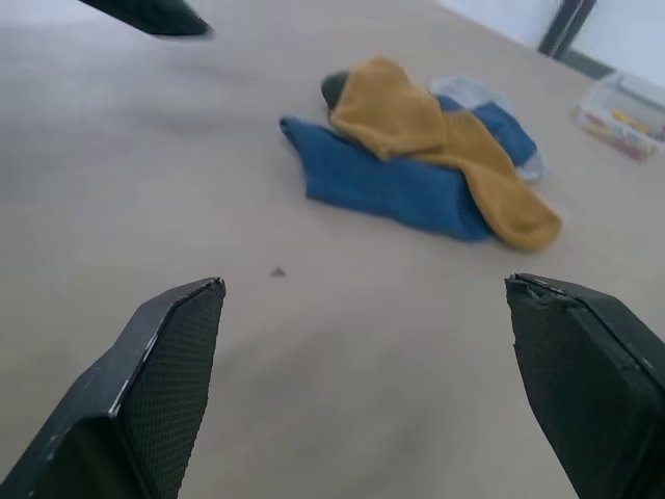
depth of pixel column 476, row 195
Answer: 29.3 cm
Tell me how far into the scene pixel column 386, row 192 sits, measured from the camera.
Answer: 28.7 cm
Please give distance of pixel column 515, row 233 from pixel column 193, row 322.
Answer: 26.1 cm
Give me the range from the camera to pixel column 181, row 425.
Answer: 7.2 cm
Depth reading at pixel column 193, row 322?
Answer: 8.1 cm
